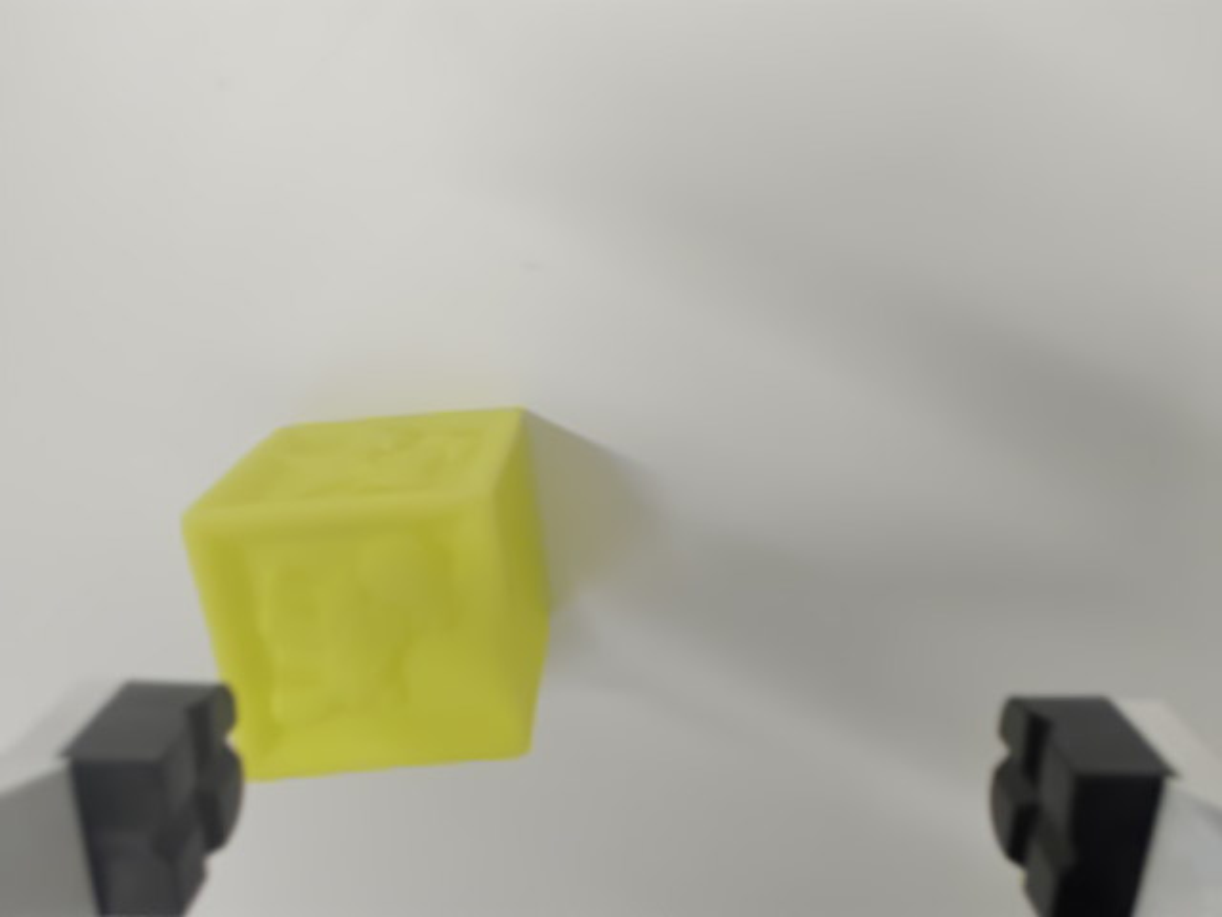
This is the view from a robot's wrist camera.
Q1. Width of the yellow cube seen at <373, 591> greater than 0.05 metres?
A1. Yes

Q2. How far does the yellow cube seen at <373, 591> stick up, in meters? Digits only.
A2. 0.052

